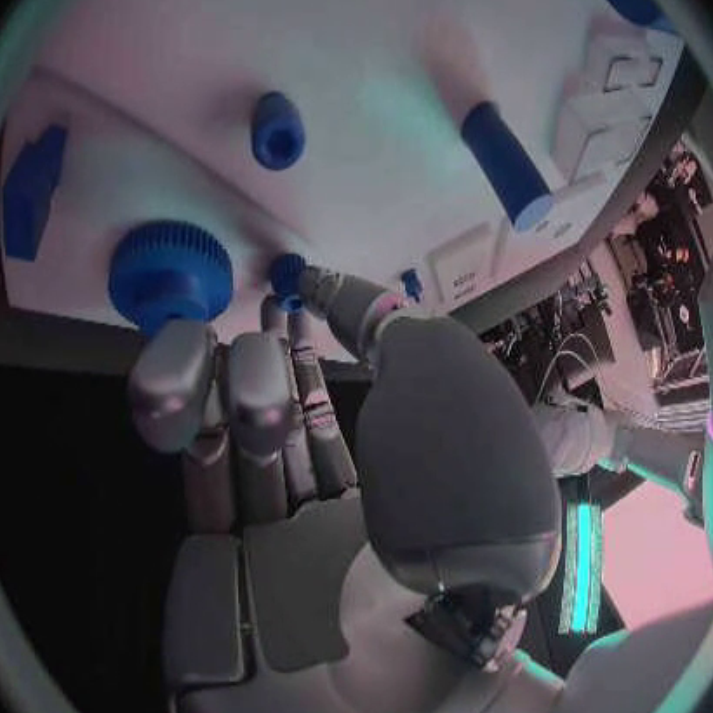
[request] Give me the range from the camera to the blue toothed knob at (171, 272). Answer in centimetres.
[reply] 7.8 cm
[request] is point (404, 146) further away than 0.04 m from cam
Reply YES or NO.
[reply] YES
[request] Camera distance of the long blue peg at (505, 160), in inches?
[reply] 2.2 in
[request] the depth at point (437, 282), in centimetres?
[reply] 21.1 cm
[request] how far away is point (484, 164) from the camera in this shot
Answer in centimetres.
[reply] 6.5 cm
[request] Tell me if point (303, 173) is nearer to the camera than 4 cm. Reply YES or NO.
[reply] NO
